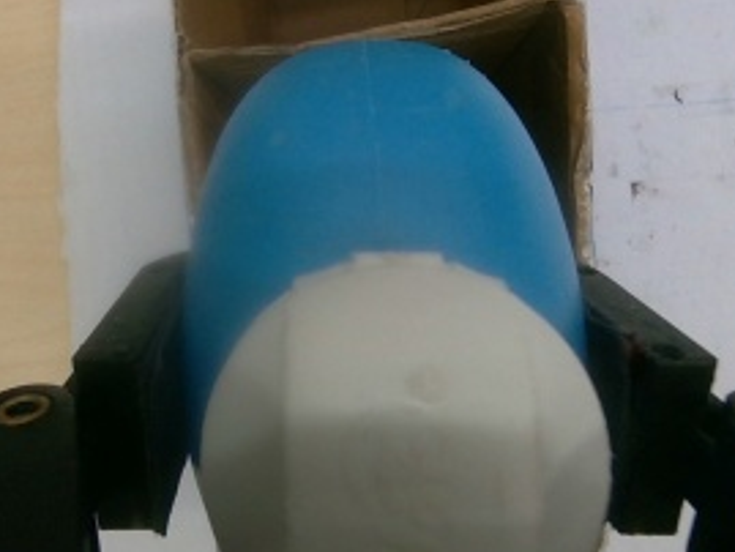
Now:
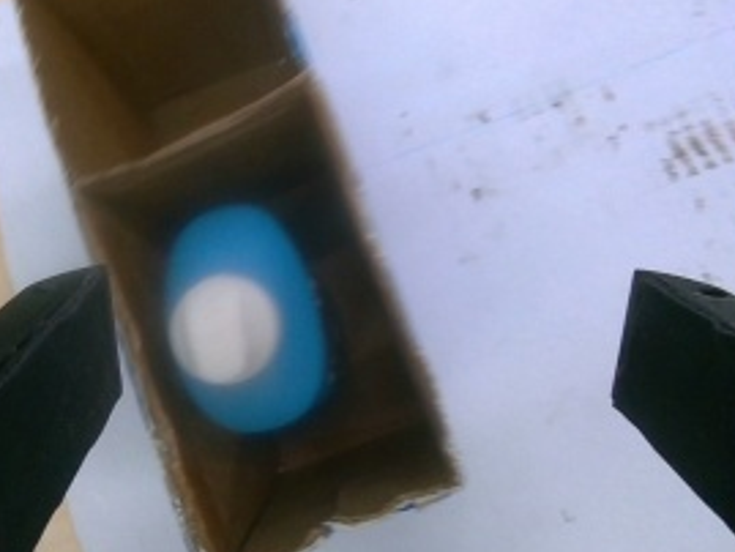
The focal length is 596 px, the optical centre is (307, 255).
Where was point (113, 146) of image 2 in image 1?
[231, 5]
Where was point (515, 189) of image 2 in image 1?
[685, 196]
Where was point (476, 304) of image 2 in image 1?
hidden
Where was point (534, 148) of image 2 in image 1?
[727, 153]
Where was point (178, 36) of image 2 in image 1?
out of view
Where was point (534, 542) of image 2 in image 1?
out of view
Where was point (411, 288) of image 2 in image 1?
hidden
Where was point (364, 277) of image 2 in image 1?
hidden
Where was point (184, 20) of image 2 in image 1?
out of view
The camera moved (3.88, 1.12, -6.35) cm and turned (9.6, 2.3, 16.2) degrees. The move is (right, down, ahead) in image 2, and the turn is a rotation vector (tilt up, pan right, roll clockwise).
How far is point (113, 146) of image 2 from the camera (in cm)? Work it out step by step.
Match in image 1: (231, 5)
Lens distortion: small
Without the rotation = (231, 5) rotated by (-9.6, -2.3, -16.2) degrees = (161, 145)
Disparity in x = 161 - 113 = 48 px
Pixels from centre = 161 - 307 = -146 px
Depth = (focal length * move right - pixels from centre * move ahead) / disparity = (596 * 3.88 - (-146) * (-6.35)) / 48 = (2312.48 - 927.1) / 48 = 1385.38 / 48 = 28.9 cm
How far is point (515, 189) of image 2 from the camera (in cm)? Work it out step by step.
Match in image 1: (685, 196)
Lens distortion: small
Without the rotation = (685, 196) rotated by (-9.6, -2.3, -16.2) degrees = (630, 199)
Disparity in x = 630 - 515 = 115 px
Pixels from centre = 630 - 307 = 323 px
Depth = (focal length * move right - pixels from centre * move ahead) / disparity = (596 * 3.88 - 323 * (-6.35)) / 115 = (2312.48 - (-2051.05)) / 115 = 4363.53 / 115 = 37.9 cm
